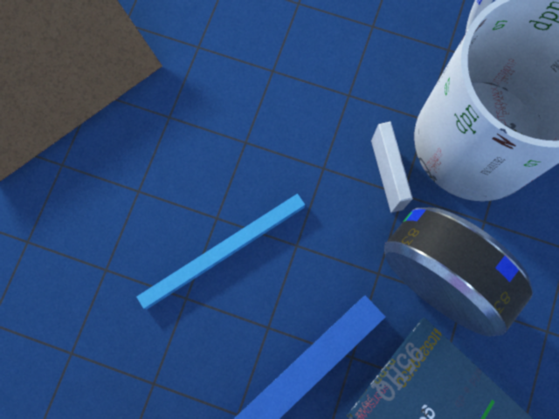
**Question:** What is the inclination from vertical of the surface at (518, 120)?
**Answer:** roughly 90°

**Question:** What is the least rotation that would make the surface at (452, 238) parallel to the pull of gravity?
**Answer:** roughly 67°

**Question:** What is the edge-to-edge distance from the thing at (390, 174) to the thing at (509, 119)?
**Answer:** roughly 2.1 cm

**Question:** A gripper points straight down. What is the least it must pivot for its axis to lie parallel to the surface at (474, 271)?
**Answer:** roughly 87°

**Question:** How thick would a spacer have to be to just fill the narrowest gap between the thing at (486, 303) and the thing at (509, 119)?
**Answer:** roughly 3.5 cm

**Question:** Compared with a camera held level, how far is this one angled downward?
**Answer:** roughly 77°

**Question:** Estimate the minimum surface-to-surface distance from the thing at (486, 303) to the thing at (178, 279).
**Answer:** roughly 6.3 cm

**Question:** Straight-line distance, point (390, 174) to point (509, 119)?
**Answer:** roughly 10.4 cm

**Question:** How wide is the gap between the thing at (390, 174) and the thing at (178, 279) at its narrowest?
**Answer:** roughly 5.7 cm

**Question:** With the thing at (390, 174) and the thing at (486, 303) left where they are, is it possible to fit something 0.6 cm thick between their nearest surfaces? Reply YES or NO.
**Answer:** YES

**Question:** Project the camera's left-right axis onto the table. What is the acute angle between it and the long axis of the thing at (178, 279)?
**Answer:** roughly 33°

